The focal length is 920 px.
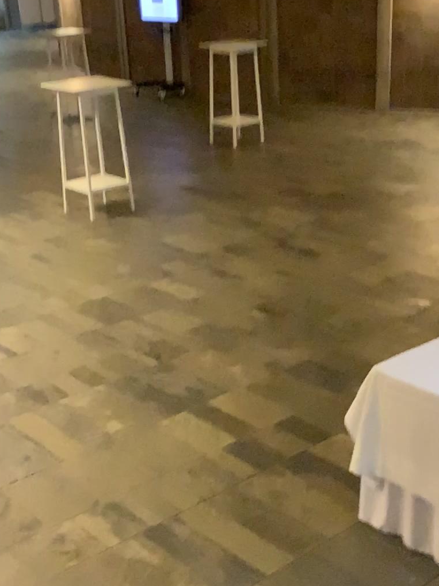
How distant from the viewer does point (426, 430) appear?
3391mm

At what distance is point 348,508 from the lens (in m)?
3.92

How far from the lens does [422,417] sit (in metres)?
3.39

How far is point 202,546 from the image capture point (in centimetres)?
371

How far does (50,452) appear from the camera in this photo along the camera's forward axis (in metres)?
4.50

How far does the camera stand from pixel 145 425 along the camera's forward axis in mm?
4708

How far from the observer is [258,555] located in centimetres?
363

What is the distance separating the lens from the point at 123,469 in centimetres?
431
